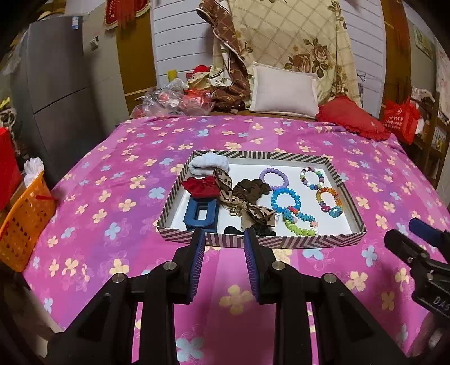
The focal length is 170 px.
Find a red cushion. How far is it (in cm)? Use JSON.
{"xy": [341, 112], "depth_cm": 67.3}
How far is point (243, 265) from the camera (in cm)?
22.6
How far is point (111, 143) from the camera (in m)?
0.576
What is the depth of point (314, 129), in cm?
53.0
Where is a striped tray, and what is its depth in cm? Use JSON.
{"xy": [175, 235], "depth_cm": 24.1}
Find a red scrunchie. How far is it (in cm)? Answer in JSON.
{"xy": [200, 188], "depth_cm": 28.4}
